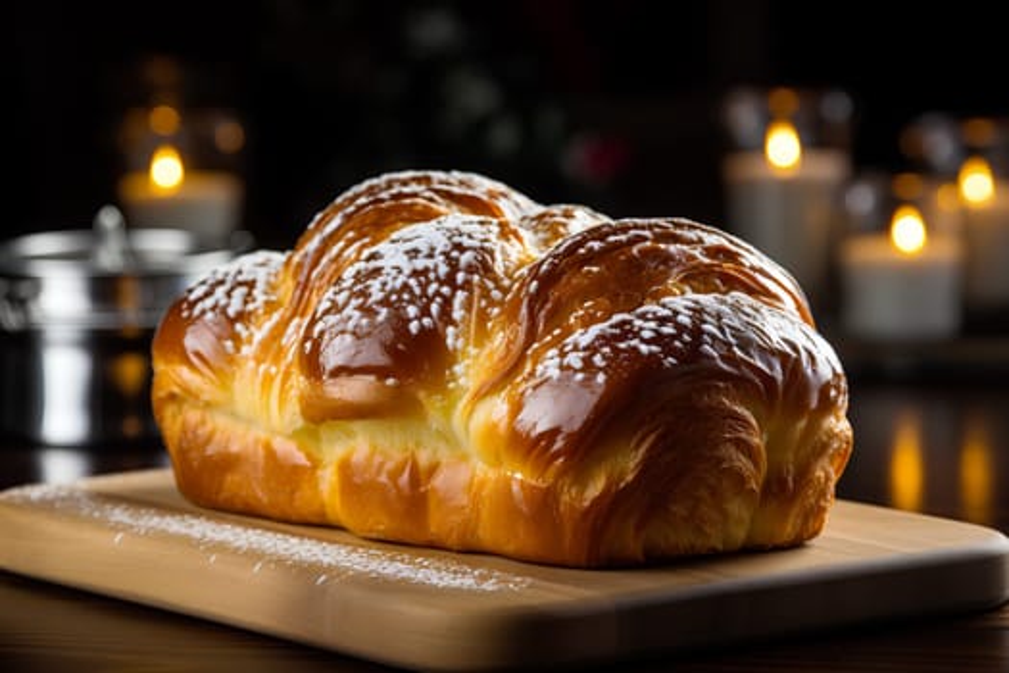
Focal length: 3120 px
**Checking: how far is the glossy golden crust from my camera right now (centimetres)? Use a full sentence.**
The glossy golden crust has a depth from the camera of 102.0 cm.

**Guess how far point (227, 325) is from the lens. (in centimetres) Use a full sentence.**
The z-distance from the camera to point (227, 325) is 112.8 cm.

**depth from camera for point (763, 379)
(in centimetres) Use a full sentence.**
The depth of point (763, 379) is 101.3 cm.

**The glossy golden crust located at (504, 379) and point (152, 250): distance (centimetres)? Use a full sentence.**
A string stretched from the glossy golden crust located at (504, 379) to point (152, 250) would measure 44.4 cm.

